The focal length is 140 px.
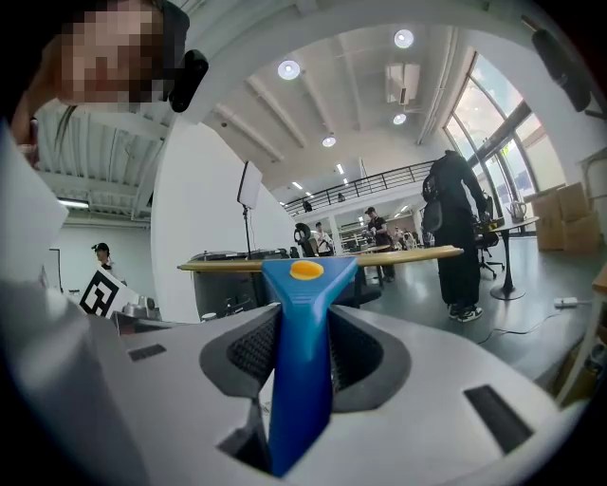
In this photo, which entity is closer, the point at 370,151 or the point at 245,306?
the point at 245,306

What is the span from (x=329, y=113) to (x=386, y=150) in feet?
8.785

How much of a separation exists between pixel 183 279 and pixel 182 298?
14.3 cm

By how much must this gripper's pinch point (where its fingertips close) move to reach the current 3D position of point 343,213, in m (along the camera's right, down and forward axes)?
(1.554, -1.130, 5.530)

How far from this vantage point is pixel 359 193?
569.2cm

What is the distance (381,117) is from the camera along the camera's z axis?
4.028m

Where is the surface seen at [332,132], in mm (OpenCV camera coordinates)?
(1089, -4355, 4976)

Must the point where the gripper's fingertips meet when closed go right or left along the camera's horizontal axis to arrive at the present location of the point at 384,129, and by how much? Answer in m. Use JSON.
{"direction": "right", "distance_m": 3.217}

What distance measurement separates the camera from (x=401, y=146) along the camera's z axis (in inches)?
175.62

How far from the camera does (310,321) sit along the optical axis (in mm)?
79

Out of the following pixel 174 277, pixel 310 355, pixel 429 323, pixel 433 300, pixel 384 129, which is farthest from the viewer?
pixel 384 129

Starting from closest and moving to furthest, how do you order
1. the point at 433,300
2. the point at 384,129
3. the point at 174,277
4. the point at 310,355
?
the point at 310,355, the point at 174,277, the point at 433,300, the point at 384,129

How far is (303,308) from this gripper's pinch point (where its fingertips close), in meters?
0.027

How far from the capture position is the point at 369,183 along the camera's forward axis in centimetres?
542.6

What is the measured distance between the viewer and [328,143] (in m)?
4.820

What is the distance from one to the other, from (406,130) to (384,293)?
20.180 feet

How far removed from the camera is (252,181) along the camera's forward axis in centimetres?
125.3

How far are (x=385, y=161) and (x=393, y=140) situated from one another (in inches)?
36.33

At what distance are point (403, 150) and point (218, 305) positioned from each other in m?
7.081

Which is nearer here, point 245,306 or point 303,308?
point 303,308

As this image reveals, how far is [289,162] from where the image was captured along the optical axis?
6.206 meters

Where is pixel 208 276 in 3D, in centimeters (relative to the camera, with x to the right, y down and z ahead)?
(-95.0, 36.1, 121.9)

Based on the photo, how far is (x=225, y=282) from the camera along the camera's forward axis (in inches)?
51.74

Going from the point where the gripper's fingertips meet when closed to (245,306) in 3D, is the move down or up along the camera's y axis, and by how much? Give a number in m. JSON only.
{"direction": "down", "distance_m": 0.671}

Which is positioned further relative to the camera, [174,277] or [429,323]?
[429,323]

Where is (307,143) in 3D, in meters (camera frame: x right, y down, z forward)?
(0.095, -4.190, 5.582)

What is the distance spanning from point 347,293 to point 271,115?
6.260 metres
